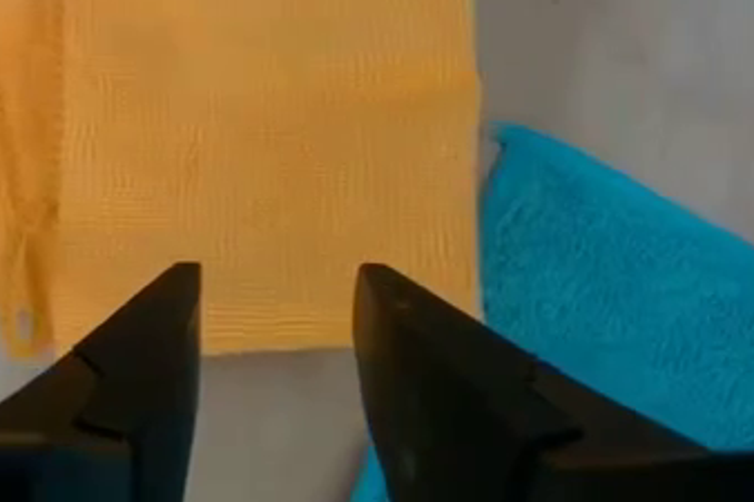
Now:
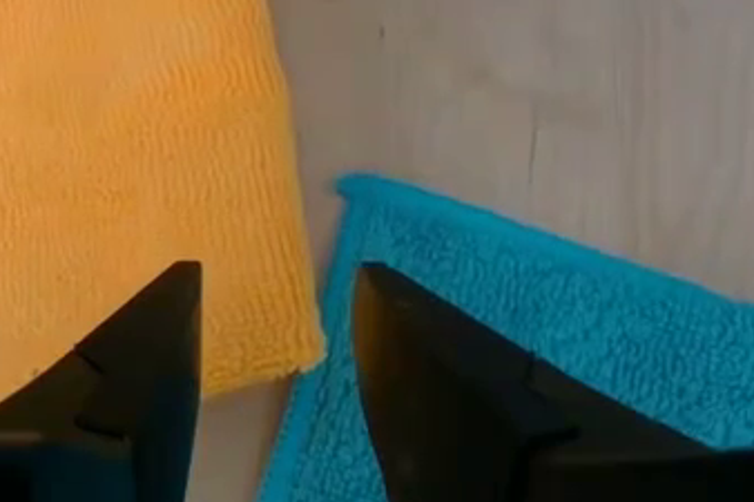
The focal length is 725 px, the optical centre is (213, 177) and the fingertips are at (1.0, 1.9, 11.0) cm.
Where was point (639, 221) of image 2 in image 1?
[745, 202]
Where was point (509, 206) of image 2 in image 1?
[642, 174]
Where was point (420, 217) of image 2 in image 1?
[567, 172]
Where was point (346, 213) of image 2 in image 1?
[501, 158]
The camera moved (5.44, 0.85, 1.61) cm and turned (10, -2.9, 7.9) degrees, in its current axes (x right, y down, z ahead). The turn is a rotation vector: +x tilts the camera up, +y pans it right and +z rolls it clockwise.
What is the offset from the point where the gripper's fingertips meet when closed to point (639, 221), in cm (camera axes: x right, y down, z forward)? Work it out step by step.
Match in image 1: (745, 202)
Lens distortion: small
With the camera's turn undone = (745, 202) rotated by (-10, 2.9, -7.9) degrees = (818, 253)
Shift in x = 818 - 639 = 179 px
Pixels from centre = 818 - 213 = 605 px
Depth = (focal length * move right - pixels from centre * move ahead) / shift = (725 * 5.44 - 605 * 1.61) / 179 = (3944 - 974.05) / 179 = 2969.95 / 179 = 16.6 cm
Right of the camera = (x - centre x) * depth / focal length = (639 - 213) * 16.6 / 725 = 9.8 cm
Down from the camera = (y - centre y) * depth / focal length = (221 - 177) * 16.6 / 725 = 1.0 cm
Offset = (right, down, depth) - fingertips = (9.8, 1.0, 16.6) - (1.0, 1.9, 11.0) = (8.8, -0.9, 5.6) cm
Is that point where the fingertips would close? no
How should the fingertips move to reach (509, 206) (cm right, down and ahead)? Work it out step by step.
Match in image 1: (642, 174)
Lens distortion: small
With the camera's turn undone = (642, 174) rotated by (-10, 2.9, -7.9) degrees = (701, 239)
Shift in x = 701 - 509 = 192 px
Pixels from centre = 701 - 213 = 488 px
Depth = (focal length * move right - pixels from centre * move ahead) / shift = (725 * 5.44 - 488 * 1.61) / 192 = (3944 - 785.68) / 192 = 3158.32 / 192 = 16.4 cm
Right of the camera = (x - centre x) * depth / focal length = (509 - 213) * 16.4 / 725 = 6.7 cm
Down from the camera = (y - centre y) * depth / focal length = (206 - 177) * 16.4 / 725 = 0.7 cm
Offset = (right, down, depth) - fingertips = (6.7, 0.7, 16.4) - (1.0, 1.9, 11.0) = (5.7, -1.2, 5.4) cm
Is that point where the fingertips would close? no
